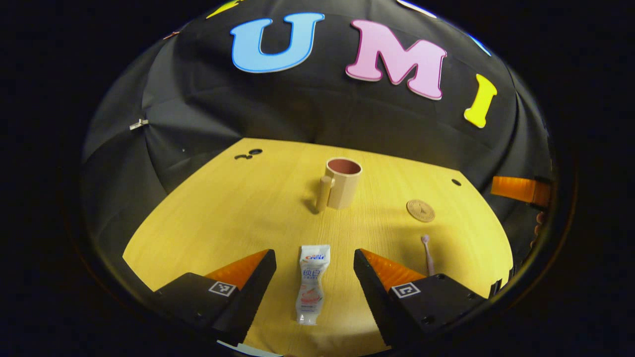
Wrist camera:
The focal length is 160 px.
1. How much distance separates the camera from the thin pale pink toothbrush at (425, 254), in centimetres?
Roughly 24.4 centimetres.
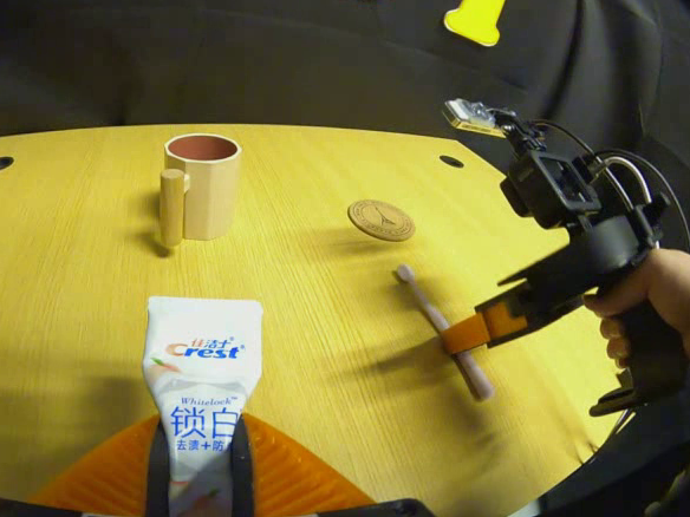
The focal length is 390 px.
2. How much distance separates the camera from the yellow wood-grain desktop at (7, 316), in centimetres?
Roughly 22.0 centimetres.
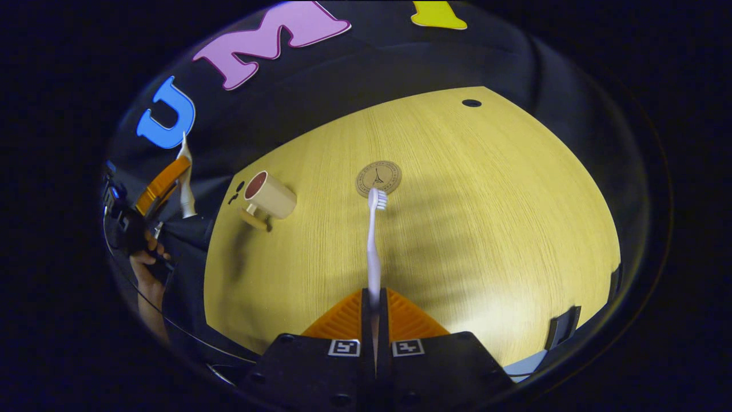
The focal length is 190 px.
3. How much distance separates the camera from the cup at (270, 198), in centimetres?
Roughly 32.3 centimetres.
